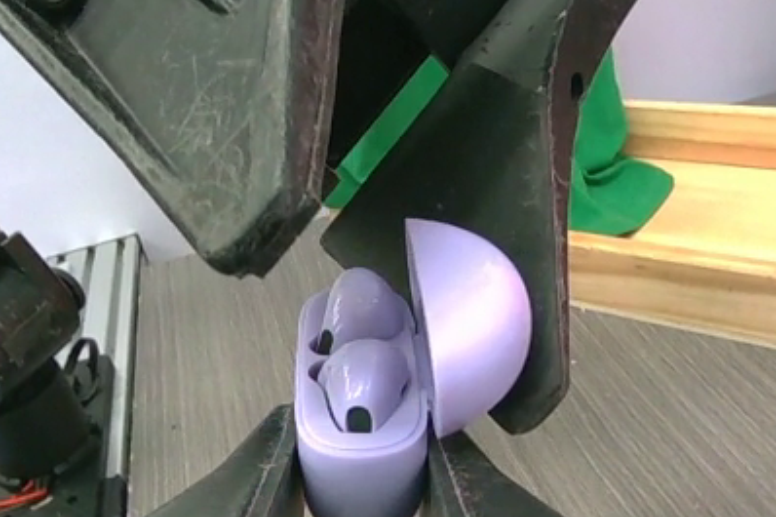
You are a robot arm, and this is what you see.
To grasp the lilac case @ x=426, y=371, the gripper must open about 4.6 cm.
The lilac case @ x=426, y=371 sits 11.6 cm from the camera.
